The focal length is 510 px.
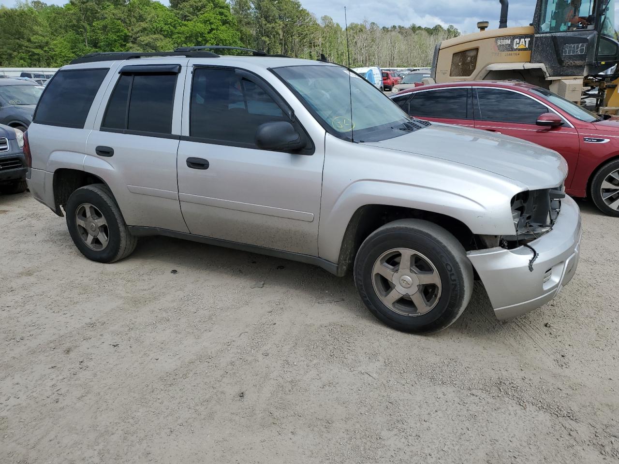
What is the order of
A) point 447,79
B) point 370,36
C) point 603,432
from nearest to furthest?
1. point 603,432
2. point 447,79
3. point 370,36

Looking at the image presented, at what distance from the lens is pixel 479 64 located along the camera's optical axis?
10.8 meters

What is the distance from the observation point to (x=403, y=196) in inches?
129

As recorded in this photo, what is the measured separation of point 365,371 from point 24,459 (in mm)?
1883

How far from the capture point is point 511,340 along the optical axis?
137 inches

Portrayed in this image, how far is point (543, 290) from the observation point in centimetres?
320

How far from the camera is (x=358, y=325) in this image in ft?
12.1

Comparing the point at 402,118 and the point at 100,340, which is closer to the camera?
the point at 100,340

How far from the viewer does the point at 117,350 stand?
349cm

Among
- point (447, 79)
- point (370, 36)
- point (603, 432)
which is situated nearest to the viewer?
point (603, 432)

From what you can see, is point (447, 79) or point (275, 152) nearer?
point (275, 152)

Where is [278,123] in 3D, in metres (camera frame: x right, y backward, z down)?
(-0.21, -3.52, -0.74)

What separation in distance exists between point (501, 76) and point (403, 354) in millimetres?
8826

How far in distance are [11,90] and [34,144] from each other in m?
8.49

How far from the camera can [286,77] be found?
154 inches

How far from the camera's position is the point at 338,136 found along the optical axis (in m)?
3.62

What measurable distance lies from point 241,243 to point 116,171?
1.34 meters

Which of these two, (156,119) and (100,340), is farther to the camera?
(156,119)

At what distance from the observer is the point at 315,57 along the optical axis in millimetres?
64375

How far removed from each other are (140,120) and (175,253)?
1490 mm

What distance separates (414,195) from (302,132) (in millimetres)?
951

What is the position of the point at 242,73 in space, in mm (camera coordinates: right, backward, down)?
(-518, -3961, -1225)

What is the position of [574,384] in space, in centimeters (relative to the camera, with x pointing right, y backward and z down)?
(154, -298, 89)
